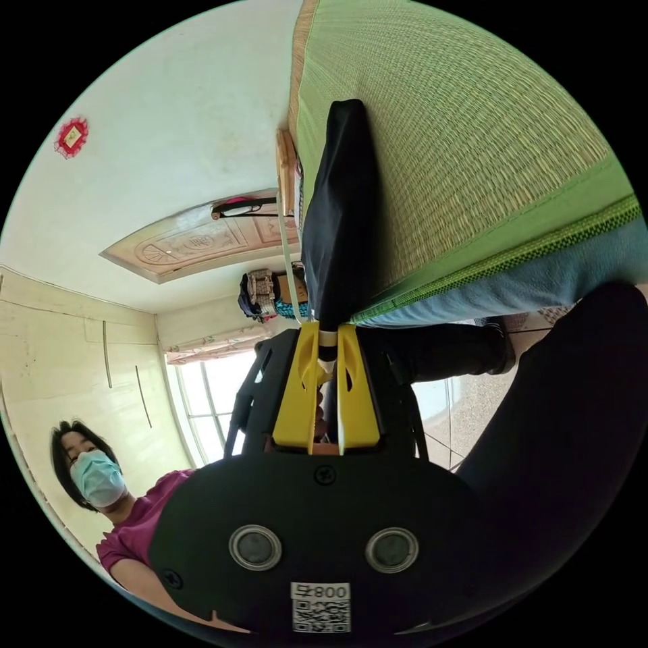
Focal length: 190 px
Depth of point column 487, row 337 from the viewer in inches? Reply in plain English.
Answer:
18.1 inches.
Depth of point column 214, row 188 from the viewer in inches? Reply in plain English.
Answer:
40.3 inches.
Depth of point column 180, row 379 from the viewer in inches? Reply in plain English.
Answer:
128.6 inches.
Depth of point column 412, row 350 from the viewer in inches? Reply in plain English.
Answer:
15.5 inches.
Depth of point column 205, row 407 from the viewer in inches? Reply in plain English.
Answer:
130.9 inches.
